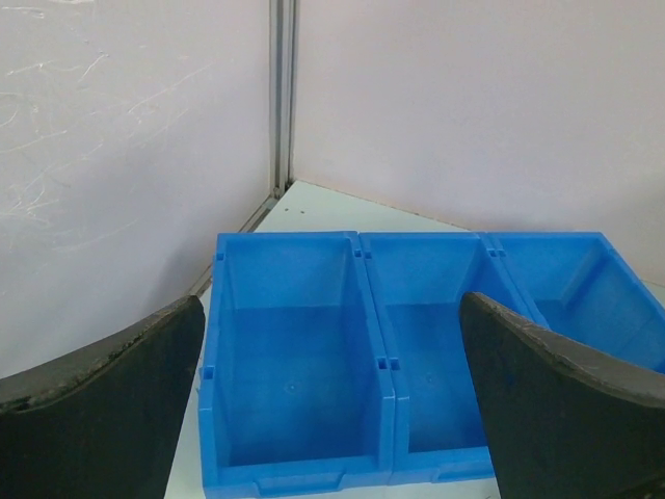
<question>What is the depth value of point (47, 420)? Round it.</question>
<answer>~7cm</answer>
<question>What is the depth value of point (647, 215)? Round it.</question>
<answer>~62cm</answer>
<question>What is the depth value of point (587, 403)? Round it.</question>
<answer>~7cm</answer>
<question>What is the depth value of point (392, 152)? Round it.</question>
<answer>~71cm</answer>
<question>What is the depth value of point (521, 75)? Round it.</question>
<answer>~58cm</answer>
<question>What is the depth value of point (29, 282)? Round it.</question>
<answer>~37cm</answer>
